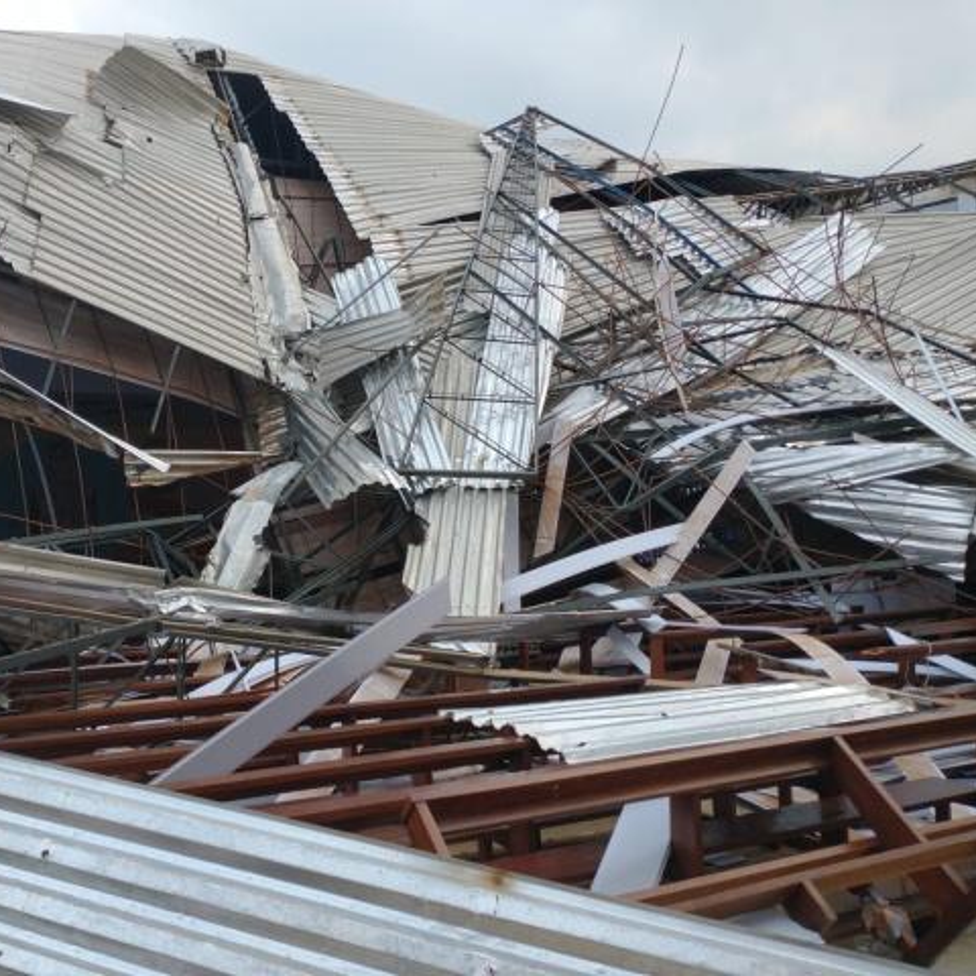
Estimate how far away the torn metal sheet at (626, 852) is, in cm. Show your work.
Edges: (654, 798), (621, 896)
True span: about 36.2 cm
Span in pixels = sqrt((654 - 621)^2 + (896 - 798)^2) = 103 px
Focal length: about 1050 px
Distance = focal length * true span / span in pixels = 1050 * 36.2 / 103 = 369.0 cm
